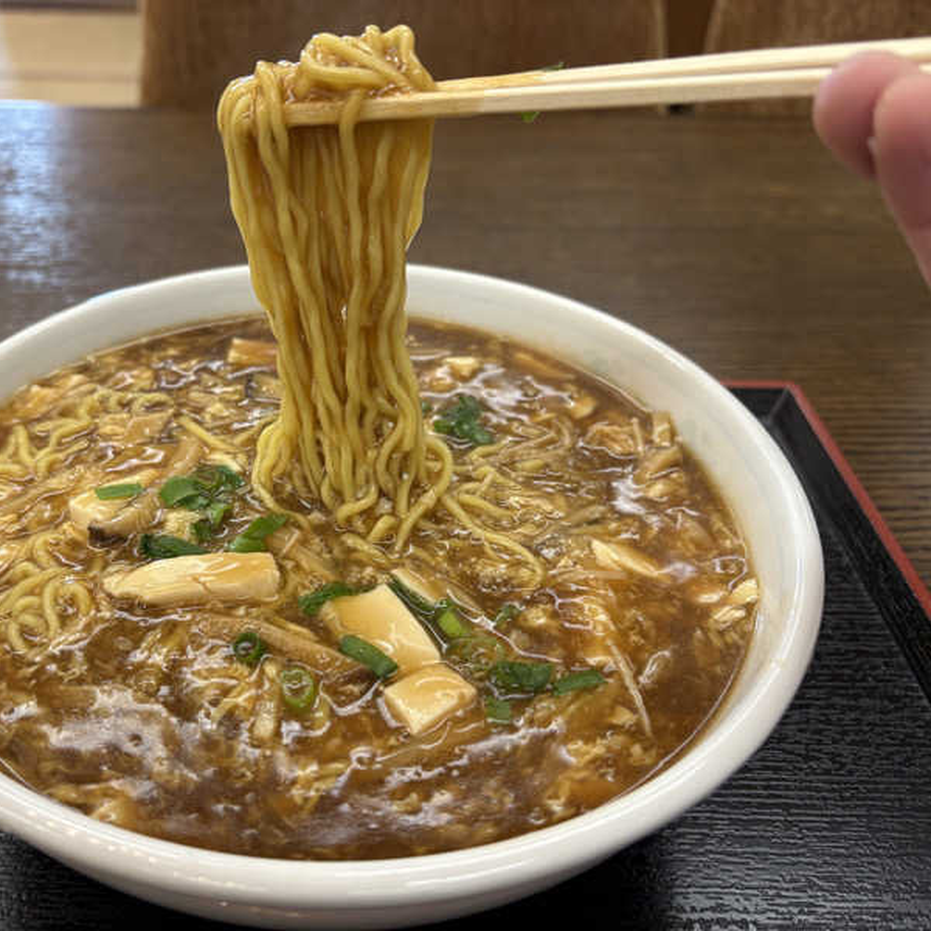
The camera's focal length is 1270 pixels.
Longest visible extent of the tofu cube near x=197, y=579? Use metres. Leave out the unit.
0.042
